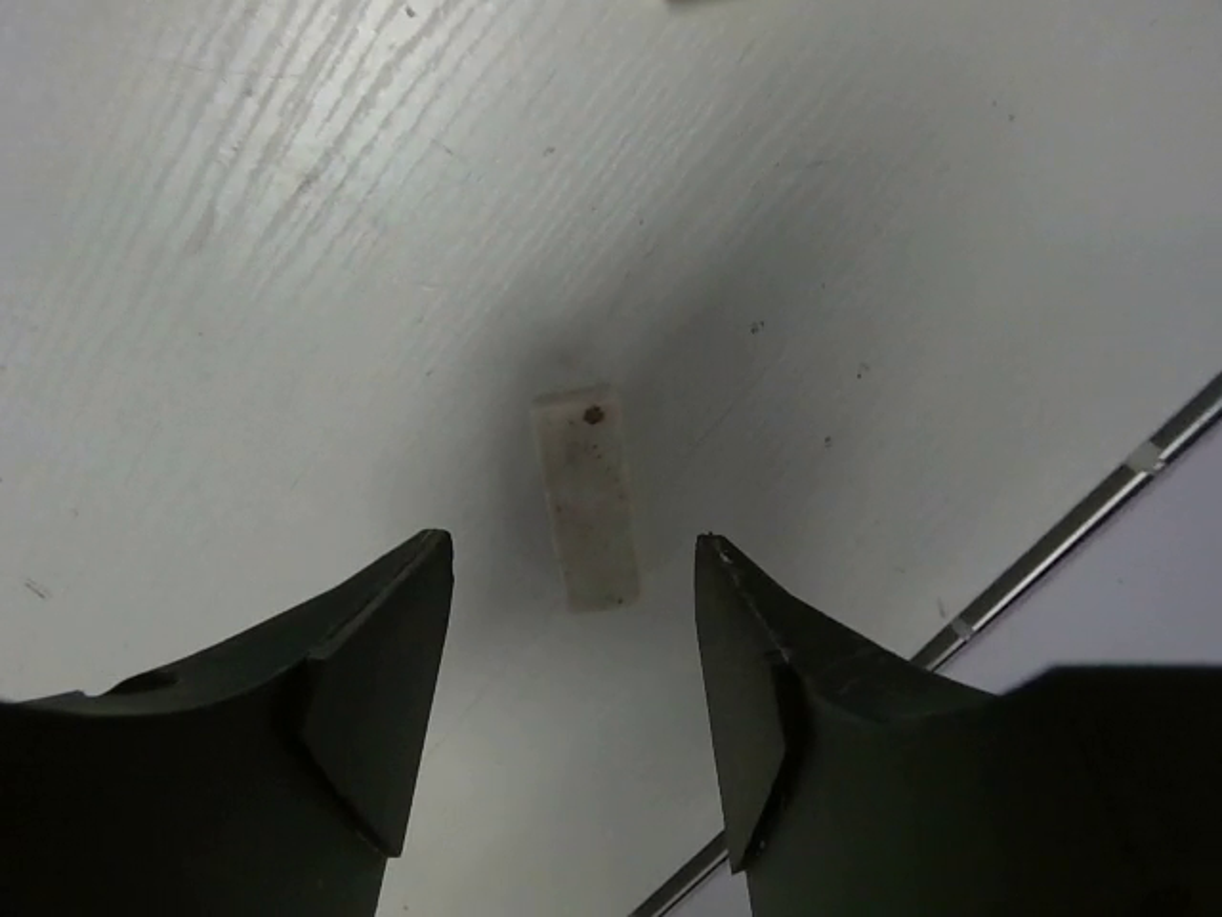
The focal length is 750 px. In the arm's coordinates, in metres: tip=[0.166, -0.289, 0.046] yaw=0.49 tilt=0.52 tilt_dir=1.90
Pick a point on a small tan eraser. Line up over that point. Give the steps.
Small tan eraser: at (579, 425)
Where the gripper would land: (564, 498)
Error right in the picture ~ 0.003 m
Error up in the picture ~ 0.018 m
Picture right, in the arm's axes = (cos(yaw), sin(yaw)) = (cos(0.49), sin(0.49)) = (0.882, 0.471)
Picture up, in the arm's axes = (-sin(yaw), cos(yaw)) = (-0.471, 0.882)
Move = error right * picture right + error up * picture up = 0.003 * (0.882, 0.471) + 0.018 * (-0.471, 0.882) = (-0.006, 0.017) m
Target = tip + move = (0.166, -0.289) + (-0.006, 0.017) = (0.160, -0.272) m
Distance to move = sqrt((-0.006)**2 + 0.017**2) = 0.018 m
Lined up before moving (within 0.02 m)? 0.018 < 0.02, so yes
